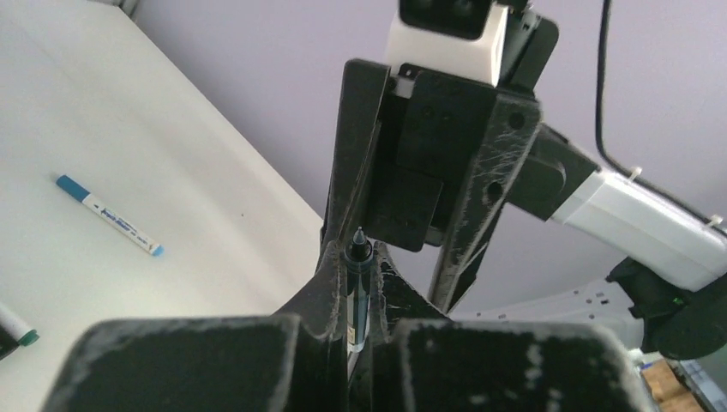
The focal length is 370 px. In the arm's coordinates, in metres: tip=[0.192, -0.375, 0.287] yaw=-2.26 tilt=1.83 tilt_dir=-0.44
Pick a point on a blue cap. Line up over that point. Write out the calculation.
Blue cap: at (67, 184)
Where the gripper would land: below the picture
Error right in the picture ≈ -0.172 m
Error up in the picture ≈ 0.212 m
Picture right, in the arm's axes = (cos(yaw), sin(yaw)) = (cos(-2.26), sin(-2.26)) = (-0.636, -0.772)
Picture up, in the arm's axes = (-sin(yaw), cos(yaw)) = (0.772, -0.636)
Move = error right × picture right + error up × picture up = -0.172 × (-0.636, -0.772) + 0.212 × (0.772, -0.636) = (0.273, -0.002) m
New position = tip + move = (0.192, -0.375) + (0.273, -0.002) = (0.465, -0.377) m
Length of the move = √(0.273² + (-0.002)²) = 0.273 m
Lined up before moving (within 0.02 m)? 0.273 ≥ 0.02, so no
